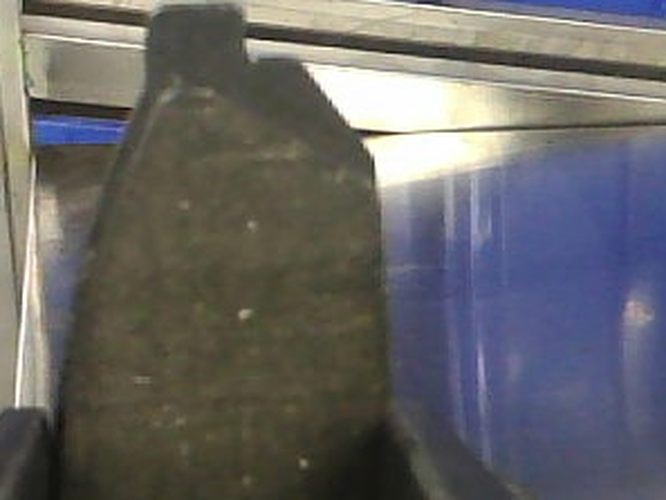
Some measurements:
The point at x=223, y=171 lies at roughly eleven centimetres from the camera.
The distance between the lens and the point at x=348, y=438 is eleven centimetres.
The point at x=288, y=182 sits eleven centimetres from the camera.
From the viewpoint of this photo, the point at x=348, y=151 is eleven centimetres away.
Measured from the camera, the point at x=577, y=57 is seventy-five centimetres away.
